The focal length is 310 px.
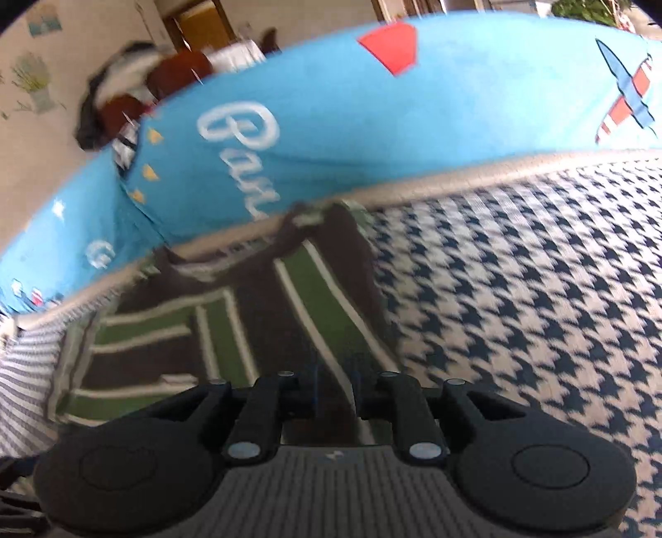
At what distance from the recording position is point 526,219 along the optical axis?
209 millimetres

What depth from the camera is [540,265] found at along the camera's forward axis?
0.588ft

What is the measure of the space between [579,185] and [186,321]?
0.385 metres

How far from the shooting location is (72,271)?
15.70 inches

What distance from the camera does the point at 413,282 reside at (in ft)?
0.676

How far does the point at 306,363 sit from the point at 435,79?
0.279m

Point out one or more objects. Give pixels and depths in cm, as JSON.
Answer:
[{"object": "houndstooth cover", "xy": [538, 290], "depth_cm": 16.8}, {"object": "folded sleeve", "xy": [315, 298], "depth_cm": 21.2}]

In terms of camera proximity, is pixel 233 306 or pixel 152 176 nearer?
pixel 233 306

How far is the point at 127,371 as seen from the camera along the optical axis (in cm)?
23.1

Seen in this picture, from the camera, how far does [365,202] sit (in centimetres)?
28.4

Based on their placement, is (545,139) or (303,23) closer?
(545,139)

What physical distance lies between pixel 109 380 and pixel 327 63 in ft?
1.225

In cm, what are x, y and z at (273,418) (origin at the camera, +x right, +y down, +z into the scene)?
(-1.5, 3.2, 7.0)

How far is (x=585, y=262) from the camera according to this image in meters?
0.165

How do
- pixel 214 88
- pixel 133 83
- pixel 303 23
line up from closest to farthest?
pixel 214 88 < pixel 133 83 < pixel 303 23

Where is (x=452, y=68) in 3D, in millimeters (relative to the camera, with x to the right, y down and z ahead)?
(116, -214, 230)

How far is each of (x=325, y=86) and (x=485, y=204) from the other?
0.613 feet

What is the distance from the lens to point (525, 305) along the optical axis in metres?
0.166
